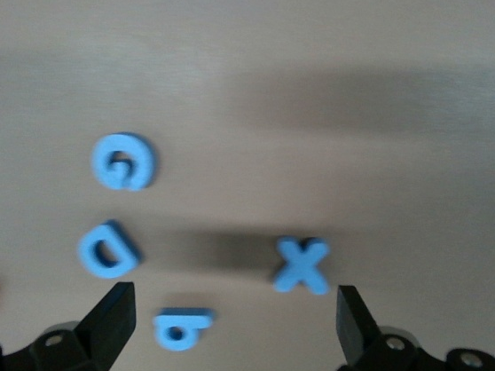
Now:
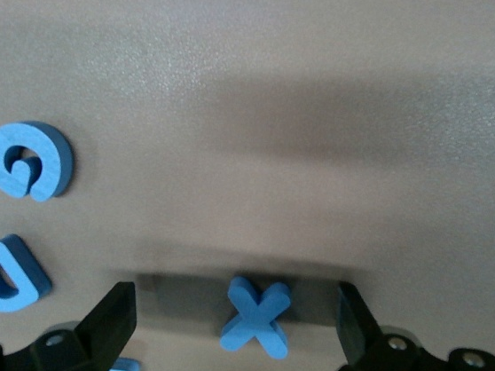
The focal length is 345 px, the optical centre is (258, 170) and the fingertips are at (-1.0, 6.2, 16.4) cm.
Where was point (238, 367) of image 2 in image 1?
[290, 304]
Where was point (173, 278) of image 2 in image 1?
[235, 240]
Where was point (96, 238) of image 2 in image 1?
[175, 216]
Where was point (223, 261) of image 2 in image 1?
[271, 223]
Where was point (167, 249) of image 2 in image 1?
[228, 219]
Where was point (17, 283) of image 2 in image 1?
[118, 255]
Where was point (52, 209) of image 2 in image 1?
[142, 196]
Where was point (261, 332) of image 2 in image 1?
[306, 276]
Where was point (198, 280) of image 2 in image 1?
[253, 240]
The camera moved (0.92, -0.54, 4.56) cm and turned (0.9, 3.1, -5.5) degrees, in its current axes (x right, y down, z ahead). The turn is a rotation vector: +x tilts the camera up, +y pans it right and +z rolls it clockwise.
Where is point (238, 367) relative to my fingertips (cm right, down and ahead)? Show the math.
Same point in image 1: (290, 304)
Lens distortion: small
Without the rotation = (290, 304) rotated by (-0.9, -3.1, 5.5) degrees = (258, 311)
Shift in y = 311 - 367 = -56 px
Pixels from centre = 311 - 170 = 141 px
Depth = (focal length · move down - pixels from centre · move ahead) / shift = (345 · (-0.54) - 141 · 4.56) / (-56) = (-186.3 - 642.96) / (-56) = -829.26 / (-56) = 14.8 cm
Right of the camera = (x - centre x) · depth / focal length = (238 - 258) · 14.8 / 345 = -0.9 cm
Down from the camera = (y - centre y) · depth / focal length = (367 - 170) · 14.8 / 345 = 8.5 cm
From the fingertips = (right, down, depth) - fingertips = (-0.9, 8.5, 14.8) - (-1.0, 6.2, 16.4) = (0.1, 2.3, -1.6) cm
Would closing now pinch that exact spot? no
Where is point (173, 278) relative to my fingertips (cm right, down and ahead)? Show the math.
Same point in image 1: (235, 240)
Lens distortion: small
Without the rotation = (235, 240) rotated by (-0.9, -3.1, 5.5) degrees = (209, 243)
Shift in x = 209 - 173 = 36 px
Pixels from centre = 209 - 258 = -49 px
Depth = (focal length · move right - pixels from centre · move ahead) / shift = (345 · 0.92 - (-49) · 4.56) / 36 = (317.4 - (-223.44)) / 36 = 540.84 / 36 = 15.0 cm
Right of the camera = (x - centre x) · depth / focal length = (173 - 258) · 15.0 / 345 = -3.7 cm
Down from the camera = (y - centre y) · depth / focal length = (278 - 170) · 15.0 / 345 = 4.7 cm
From the fingertips = (right, down, depth) - fingertips = (-3.7, 4.7, 15.0) - (-1.0, 6.2, 16.4) = (-2.7, -1.5, -1.4) cm
Would closing now pinch that exact spot? maybe
